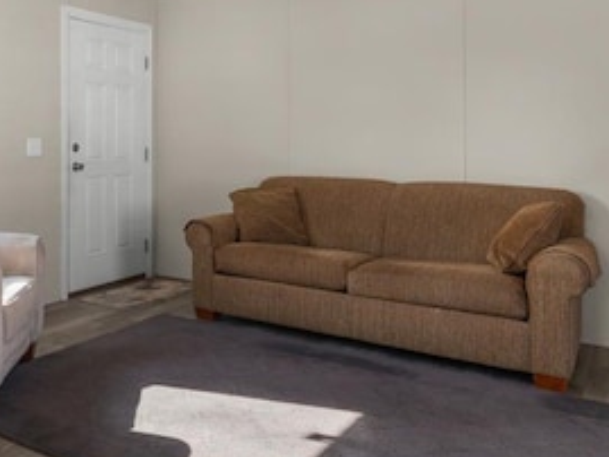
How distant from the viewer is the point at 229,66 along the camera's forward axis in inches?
204

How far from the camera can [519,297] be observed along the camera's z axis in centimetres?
364

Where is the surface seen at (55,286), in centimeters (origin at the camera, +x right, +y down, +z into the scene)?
(-179, 42, 465)

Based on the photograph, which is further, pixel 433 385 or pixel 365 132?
pixel 365 132

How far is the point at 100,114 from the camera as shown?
194 inches

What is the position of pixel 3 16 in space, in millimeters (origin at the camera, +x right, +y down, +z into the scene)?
(-1955, -1372, 3961)

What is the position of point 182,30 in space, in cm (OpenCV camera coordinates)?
(-101, -164, 534)

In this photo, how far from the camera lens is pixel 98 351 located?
365cm

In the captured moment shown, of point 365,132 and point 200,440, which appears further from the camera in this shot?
point 365,132

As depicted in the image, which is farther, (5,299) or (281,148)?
(281,148)

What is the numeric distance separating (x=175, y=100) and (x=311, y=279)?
2.18 m

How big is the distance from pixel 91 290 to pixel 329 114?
7.27ft

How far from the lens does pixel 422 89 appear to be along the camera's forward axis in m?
4.59

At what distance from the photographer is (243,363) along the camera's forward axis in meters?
3.66

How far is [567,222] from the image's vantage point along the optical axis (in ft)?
13.4

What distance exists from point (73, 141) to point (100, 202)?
1.90 ft

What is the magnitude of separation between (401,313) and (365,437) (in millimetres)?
1077

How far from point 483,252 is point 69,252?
109 inches

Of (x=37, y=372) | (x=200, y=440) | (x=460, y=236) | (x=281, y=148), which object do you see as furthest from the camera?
(x=281, y=148)

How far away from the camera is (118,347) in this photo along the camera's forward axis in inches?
148

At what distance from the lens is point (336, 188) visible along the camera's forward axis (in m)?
4.70

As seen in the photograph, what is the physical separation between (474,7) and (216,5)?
1.95 metres

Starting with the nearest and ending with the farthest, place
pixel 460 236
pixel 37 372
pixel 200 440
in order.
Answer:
pixel 200 440 → pixel 37 372 → pixel 460 236
